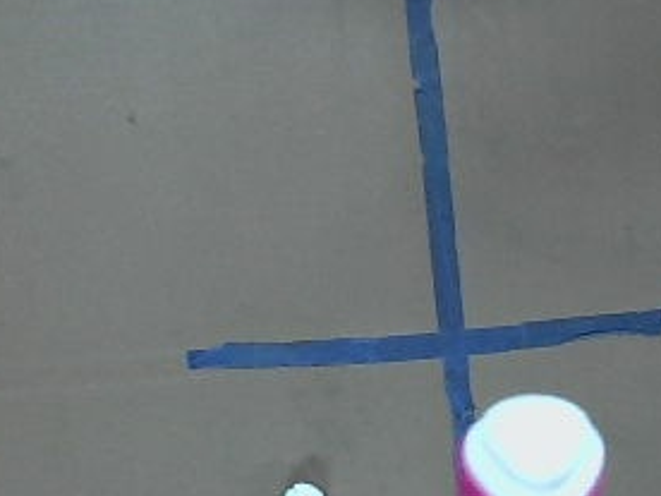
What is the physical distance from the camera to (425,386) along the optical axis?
0.418 metres

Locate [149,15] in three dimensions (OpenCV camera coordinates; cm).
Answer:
(-6.5, -8.4, 41.5)

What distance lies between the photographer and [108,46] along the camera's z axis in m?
0.418

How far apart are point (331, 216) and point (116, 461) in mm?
129

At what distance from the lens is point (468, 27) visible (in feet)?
1.310

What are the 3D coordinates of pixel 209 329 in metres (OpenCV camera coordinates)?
(-0.046, 0.031, 0.427)

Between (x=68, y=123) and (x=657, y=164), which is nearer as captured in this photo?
(x=657, y=164)

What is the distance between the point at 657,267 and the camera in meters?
0.401

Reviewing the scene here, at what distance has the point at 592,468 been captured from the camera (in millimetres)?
120

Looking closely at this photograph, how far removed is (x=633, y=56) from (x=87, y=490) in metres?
0.266

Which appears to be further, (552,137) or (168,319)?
(168,319)

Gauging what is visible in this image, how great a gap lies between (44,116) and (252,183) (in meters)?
0.081

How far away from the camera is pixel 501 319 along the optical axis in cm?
41.1

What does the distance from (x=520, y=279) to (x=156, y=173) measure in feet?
0.463

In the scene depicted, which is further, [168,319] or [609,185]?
[168,319]

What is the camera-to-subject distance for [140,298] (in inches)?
16.89

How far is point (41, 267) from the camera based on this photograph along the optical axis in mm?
433

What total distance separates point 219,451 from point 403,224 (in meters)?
0.114

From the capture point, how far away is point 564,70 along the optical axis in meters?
0.397

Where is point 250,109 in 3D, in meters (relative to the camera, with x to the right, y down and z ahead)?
(-0.029, -0.051, 0.414)

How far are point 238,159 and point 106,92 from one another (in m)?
0.054
